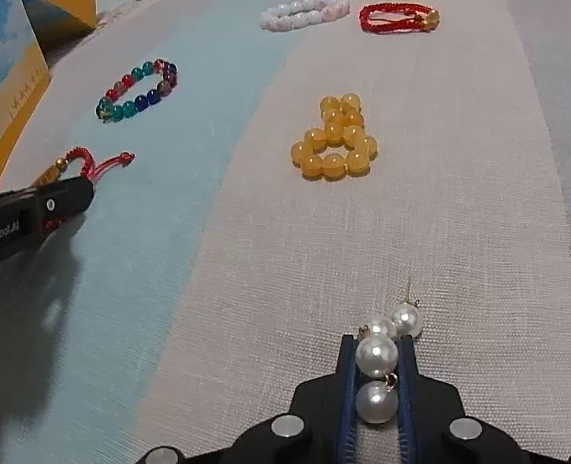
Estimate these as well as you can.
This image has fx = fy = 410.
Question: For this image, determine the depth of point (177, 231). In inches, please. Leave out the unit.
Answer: 6.9

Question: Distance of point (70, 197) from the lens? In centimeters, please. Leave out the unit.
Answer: 19.4

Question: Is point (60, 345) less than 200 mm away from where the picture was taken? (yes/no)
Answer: Yes

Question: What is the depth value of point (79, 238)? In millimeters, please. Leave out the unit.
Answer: 190

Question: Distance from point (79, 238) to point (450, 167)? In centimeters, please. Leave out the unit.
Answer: 18.1

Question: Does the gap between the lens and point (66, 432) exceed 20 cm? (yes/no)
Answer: No

